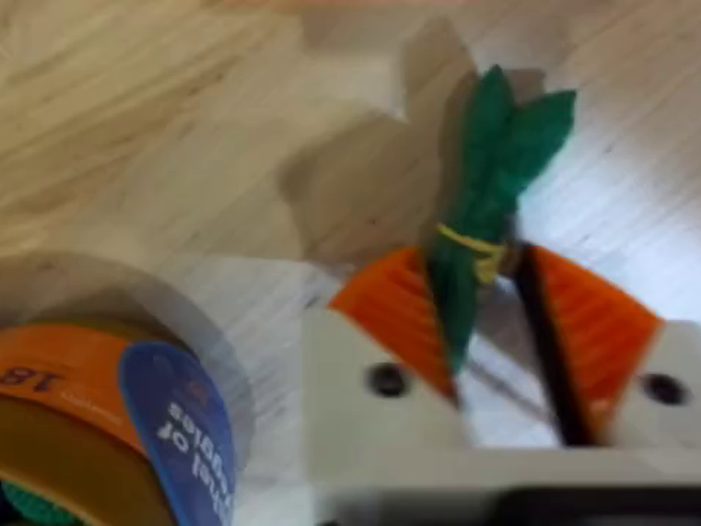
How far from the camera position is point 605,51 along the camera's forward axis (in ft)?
0.532

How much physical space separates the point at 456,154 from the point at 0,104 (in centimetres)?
14.6

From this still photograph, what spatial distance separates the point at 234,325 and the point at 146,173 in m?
0.060

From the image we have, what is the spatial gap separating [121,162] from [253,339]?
74 mm

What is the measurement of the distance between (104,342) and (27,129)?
0.073m

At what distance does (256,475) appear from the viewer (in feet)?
0.691

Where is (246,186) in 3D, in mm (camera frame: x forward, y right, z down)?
(174, -34, -25)

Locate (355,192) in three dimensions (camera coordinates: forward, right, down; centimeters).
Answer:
(17.4, 0.2, -2.3)

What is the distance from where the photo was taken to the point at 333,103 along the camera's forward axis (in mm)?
166

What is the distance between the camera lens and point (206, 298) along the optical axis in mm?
186

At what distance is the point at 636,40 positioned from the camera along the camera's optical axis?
161 millimetres

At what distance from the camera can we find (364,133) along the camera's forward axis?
16.9cm

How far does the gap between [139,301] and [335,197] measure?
7.9cm

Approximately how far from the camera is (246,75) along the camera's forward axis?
0.538ft

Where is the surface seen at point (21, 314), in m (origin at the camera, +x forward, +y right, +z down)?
(0.187, -0.118, 0.019)

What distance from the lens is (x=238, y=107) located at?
0.167 m

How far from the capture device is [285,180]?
17.3 cm

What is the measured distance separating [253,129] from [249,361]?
8.3 cm
